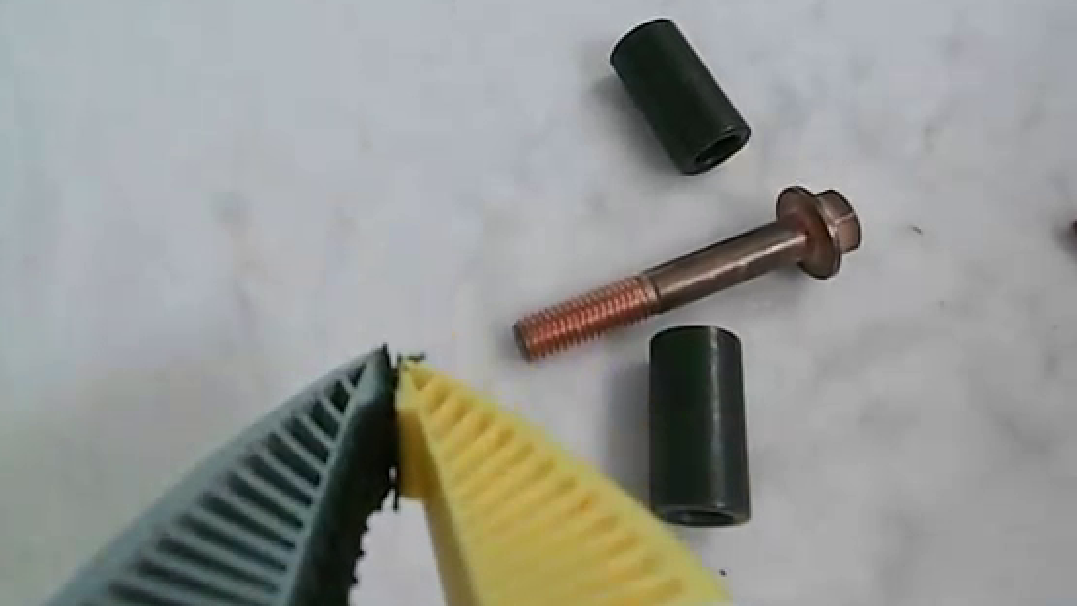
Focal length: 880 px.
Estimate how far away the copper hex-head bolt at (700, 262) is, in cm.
18.0
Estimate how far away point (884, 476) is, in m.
0.171
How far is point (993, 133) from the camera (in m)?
0.210
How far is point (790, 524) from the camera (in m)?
0.166
